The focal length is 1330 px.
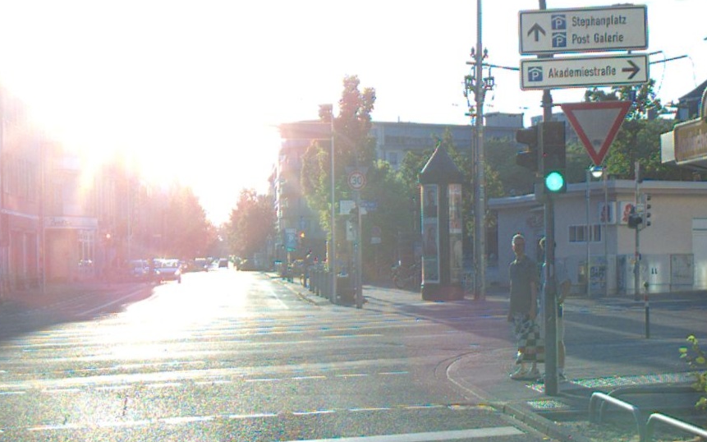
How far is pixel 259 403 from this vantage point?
14.8 m

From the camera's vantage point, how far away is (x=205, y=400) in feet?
49.7

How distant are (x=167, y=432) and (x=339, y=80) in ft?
138

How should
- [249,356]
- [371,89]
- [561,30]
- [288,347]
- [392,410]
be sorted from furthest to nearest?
[371,89] → [288,347] → [249,356] → [561,30] → [392,410]

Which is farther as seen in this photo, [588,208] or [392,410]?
[588,208]

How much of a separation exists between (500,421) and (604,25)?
16.1 feet

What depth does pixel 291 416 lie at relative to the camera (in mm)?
13369

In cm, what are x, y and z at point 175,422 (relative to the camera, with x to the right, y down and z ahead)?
(-174, 188, 1295)

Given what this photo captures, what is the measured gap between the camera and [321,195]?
61205 millimetres

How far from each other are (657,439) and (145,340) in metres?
15.8

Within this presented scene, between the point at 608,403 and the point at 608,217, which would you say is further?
the point at 608,217

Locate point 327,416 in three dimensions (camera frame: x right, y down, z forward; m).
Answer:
(-0.26, 1.90, 13.48)

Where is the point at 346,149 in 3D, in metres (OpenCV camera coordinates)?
(-0.24, -2.64, 51.91)

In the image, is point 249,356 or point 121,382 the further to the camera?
point 249,356

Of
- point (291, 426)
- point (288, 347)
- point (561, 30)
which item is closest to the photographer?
point (291, 426)

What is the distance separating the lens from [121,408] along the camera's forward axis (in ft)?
47.2

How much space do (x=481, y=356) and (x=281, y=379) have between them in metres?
4.52

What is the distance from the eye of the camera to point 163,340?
25485 millimetres

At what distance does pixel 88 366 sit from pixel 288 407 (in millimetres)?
6456

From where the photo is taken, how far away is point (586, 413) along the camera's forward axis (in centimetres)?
1351

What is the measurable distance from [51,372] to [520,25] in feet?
27.7

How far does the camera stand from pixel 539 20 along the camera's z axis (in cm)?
1561

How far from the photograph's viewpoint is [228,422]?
1299cm
